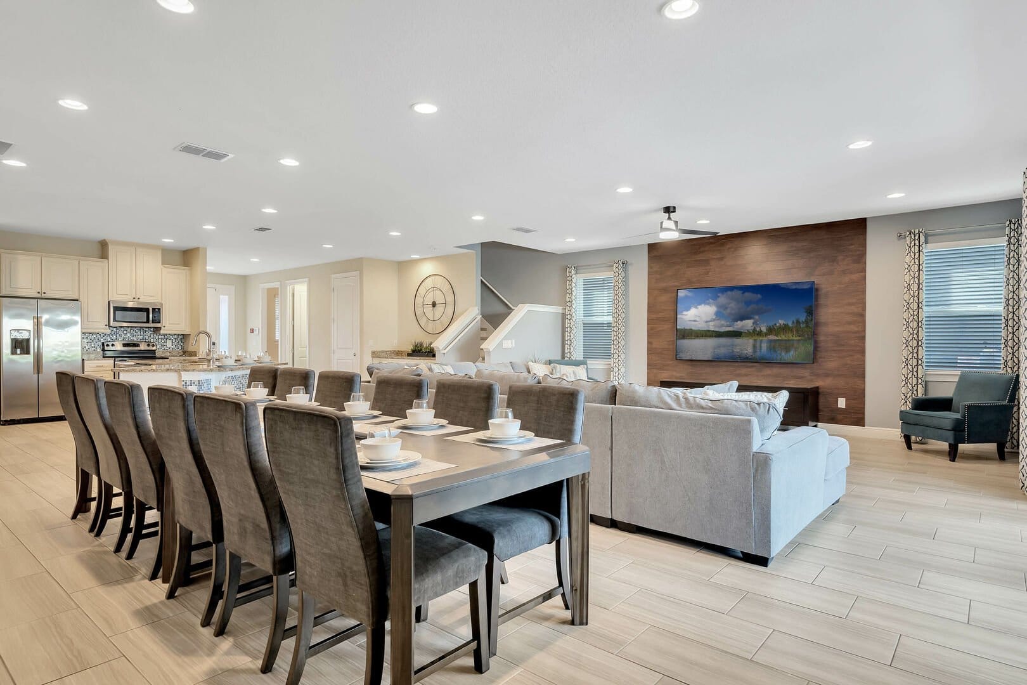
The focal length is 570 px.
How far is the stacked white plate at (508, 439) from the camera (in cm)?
234.8
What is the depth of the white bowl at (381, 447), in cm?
186.6
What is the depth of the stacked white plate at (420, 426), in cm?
268.9
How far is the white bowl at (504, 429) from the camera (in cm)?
231.8
